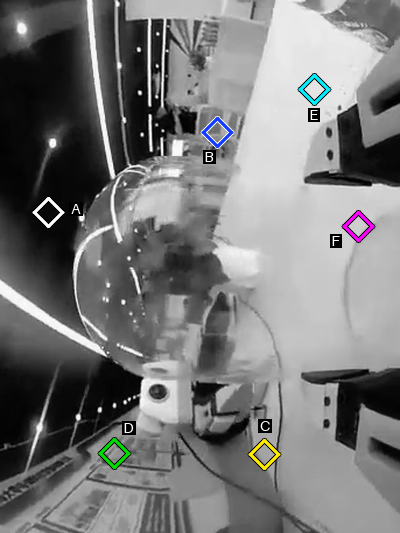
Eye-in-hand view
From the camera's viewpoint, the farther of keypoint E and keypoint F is keypoint E.
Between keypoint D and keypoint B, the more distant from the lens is keypoint D.
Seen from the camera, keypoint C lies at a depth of 40 centimeters.
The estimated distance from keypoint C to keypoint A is 333 centimeters.
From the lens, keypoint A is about 273 centimeters away.
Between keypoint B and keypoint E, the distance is 258 centimeters.
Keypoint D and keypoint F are 449 centimeters apart.
